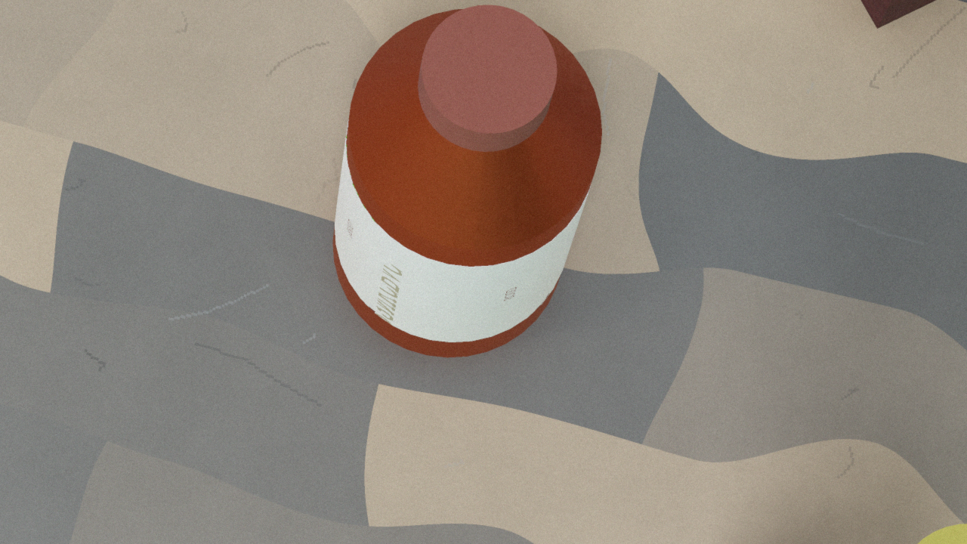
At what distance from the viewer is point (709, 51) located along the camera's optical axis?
1.033m

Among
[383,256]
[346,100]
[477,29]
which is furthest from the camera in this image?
[346,100]

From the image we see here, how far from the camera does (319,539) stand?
3.246ft

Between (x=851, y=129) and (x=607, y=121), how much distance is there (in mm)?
63

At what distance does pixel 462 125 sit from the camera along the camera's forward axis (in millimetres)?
878

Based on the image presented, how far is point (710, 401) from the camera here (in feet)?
3.303

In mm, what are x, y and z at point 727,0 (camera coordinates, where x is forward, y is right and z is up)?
(1037, 63, 70)

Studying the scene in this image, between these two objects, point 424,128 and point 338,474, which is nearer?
point 424,128

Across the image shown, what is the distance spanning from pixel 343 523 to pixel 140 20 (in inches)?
5.54

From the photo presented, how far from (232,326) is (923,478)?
177mm

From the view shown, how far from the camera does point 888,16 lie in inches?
40.57

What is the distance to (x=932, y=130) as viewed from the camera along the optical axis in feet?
3.384

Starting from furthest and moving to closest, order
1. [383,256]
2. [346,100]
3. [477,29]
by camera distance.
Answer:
[346,100]
[383,256]
[477,29]

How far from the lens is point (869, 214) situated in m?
1.024

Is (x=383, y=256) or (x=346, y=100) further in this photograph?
(x=346, y=100)

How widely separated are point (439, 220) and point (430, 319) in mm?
69

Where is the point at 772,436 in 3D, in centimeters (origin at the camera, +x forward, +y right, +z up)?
(100.5, 7.3, -4.1)

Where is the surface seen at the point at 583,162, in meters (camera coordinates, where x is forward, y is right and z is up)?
(0.916, 0.023, 0.025)

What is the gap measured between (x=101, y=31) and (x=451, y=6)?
0.090 metres

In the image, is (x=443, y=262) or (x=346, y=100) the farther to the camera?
(x=346, y=100)

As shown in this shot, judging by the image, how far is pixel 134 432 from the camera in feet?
3.259

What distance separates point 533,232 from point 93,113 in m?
0.153

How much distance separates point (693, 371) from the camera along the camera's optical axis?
1009 mm
